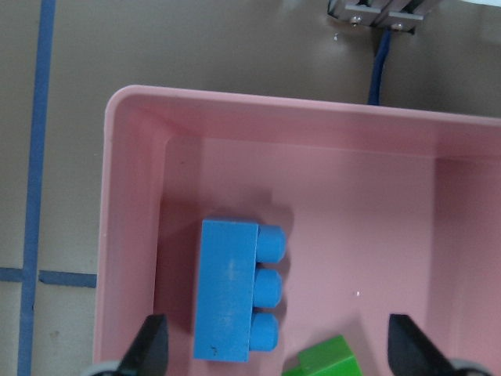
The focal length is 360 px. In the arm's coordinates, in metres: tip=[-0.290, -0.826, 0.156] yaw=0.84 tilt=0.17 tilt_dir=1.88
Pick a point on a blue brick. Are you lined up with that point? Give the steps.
Blue brick: pixel (233, 286)
Going straight down, the gripper lands at: (257, 270)
Gap right in the image ≈ -0.019 m
Gap up in the image ≈ -0.009 m
Image right, in the arm's axes = (cos(yaw), sin(yaw)) = (cos(0.84), sin(0.84)) = (0.667, 0.745)
Image up, in the arm's axes = (-sin(yaw), cos(yaw)) = (-0.745, 0.667)
Move = gap right · image right + gap up · image up = -0.019 · (0.667, 0.745) + (-0.009) · (-0.745, 0.667) = (-0.006, -0.020) m
Goal = tip + move = (-0.290, -0.826) + (-0.006, -0.020) = (-0.296, -0.846) m
Distance to move = √((-0.006)² + (-0.020)²) = 0.021 m
Lined up (within 0.02 m)? 0.021 ≥ 0.02, so no
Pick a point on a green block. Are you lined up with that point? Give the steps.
Green block: pixel (331, 358)
Going straight down, the gripper lands at: (257, 270)
Gap right in the image ≈ 0.060 m
Gap up in the image ≈ -0.075 m
Image right, in the arm's axes = (cos(yaw), sin(yaw)) = (cos(0.84), sin(0.84)) = (0.667, 0.745)
Image up, in the arm's axes = (-sin(yaw), cos(yaw)) = (-0.745, 0.667)
Move = gap right · image right + gap up · image up = 0.060 · (0.667, 0.745) + (-0.075) · (-0.745, 0.667) = (0.096, -0.005) m
Goal = tip + move = (-0.290, -0.826) + (0.096, -0.005) = (-0.194, -0.831) m
Distance to move = √(0.096² + (-0.005)²) = 0.096 m
Lined up (within 0.02 m)? 0.096 ≥ 0.02, so no
